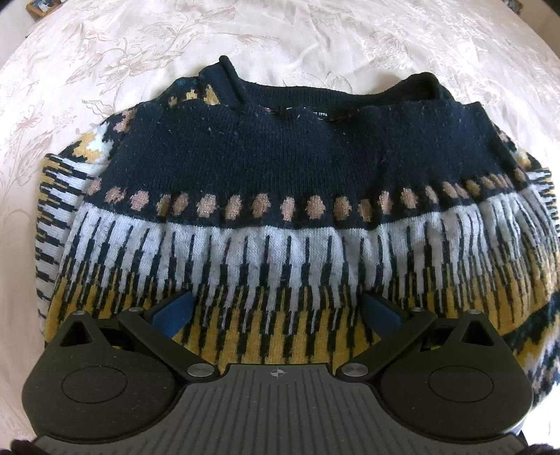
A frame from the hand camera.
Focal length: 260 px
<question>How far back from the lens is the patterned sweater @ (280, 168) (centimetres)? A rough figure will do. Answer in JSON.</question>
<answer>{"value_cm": 14}</answer>
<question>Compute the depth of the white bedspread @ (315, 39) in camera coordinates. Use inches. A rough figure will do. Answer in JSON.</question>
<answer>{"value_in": 8}</answer>
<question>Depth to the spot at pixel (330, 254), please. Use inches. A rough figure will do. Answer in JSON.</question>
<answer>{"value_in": 5}</answer>
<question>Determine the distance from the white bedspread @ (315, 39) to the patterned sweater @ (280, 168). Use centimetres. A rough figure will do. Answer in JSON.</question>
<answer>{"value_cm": 18}</answer>
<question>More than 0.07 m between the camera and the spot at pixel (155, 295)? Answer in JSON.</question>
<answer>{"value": true}</answer>
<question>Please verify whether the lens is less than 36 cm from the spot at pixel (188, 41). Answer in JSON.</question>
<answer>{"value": true}</answer>
